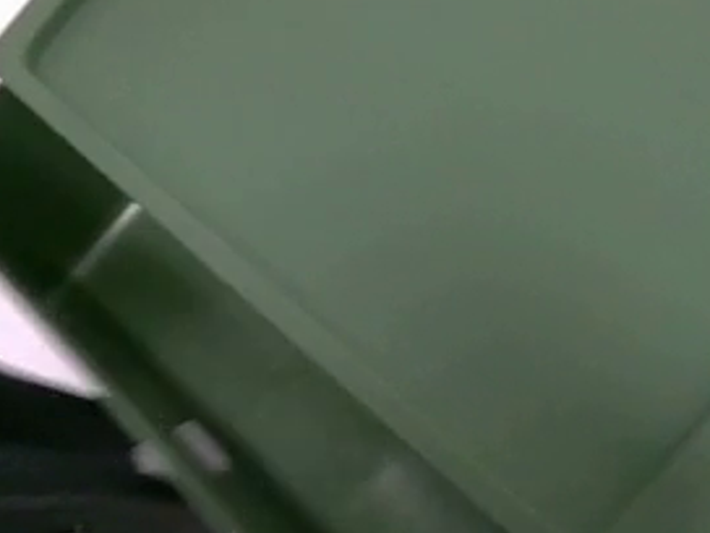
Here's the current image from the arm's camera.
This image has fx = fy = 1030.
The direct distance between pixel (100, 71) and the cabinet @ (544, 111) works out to 3.8 inches.
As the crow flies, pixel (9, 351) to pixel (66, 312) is 9.5 inches.
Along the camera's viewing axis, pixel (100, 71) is 8.7 inches out.
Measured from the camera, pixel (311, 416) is 9.6 inches away.
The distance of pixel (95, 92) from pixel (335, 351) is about 3.3 inches.
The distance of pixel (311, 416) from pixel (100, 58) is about 3.7 inches.
